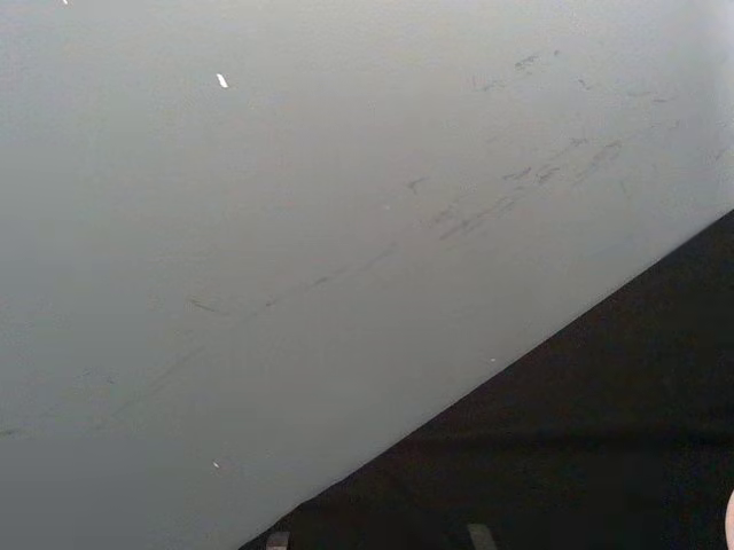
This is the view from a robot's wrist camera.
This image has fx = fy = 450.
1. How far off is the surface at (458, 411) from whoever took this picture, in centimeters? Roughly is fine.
approx. 45 centimeters
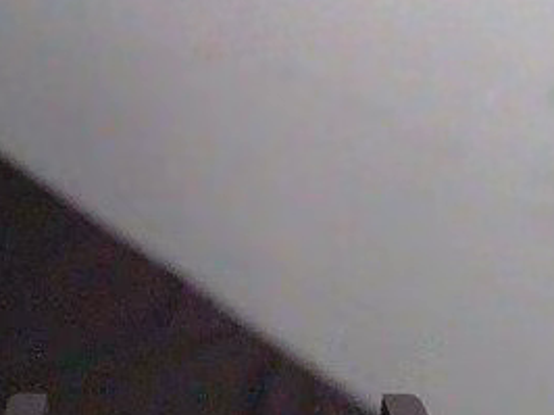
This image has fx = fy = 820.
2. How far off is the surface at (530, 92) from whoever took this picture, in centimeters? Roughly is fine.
approx. 44 centimeters
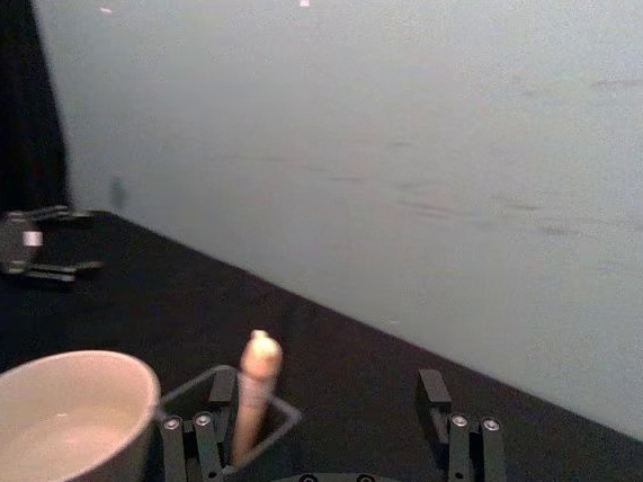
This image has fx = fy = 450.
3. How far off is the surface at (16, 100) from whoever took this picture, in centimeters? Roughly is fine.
approx. 87 centimeters
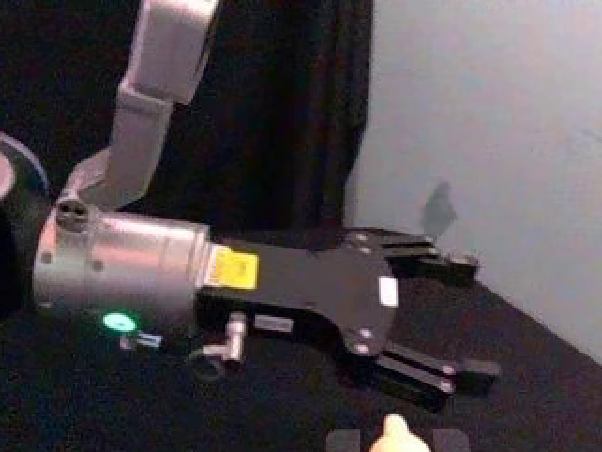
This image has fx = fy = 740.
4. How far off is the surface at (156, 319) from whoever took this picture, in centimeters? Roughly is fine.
approx. 36 centimeters
